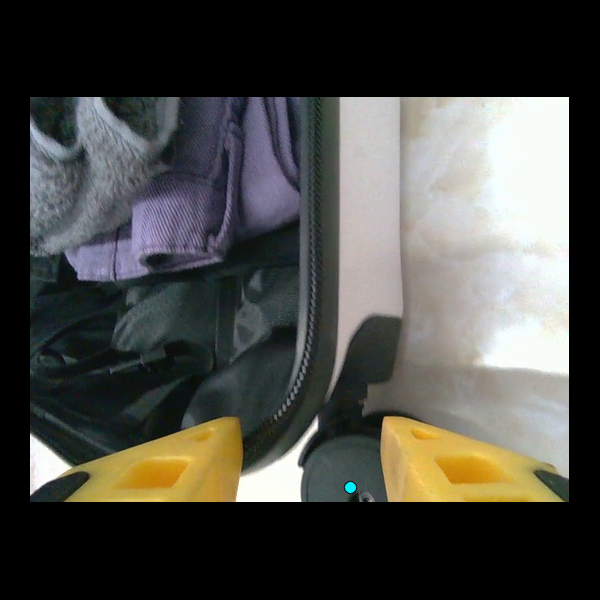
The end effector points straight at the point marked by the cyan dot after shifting 2 centimeters to the right and 5 centimeters down.
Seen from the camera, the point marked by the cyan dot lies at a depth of 14 centimeters.
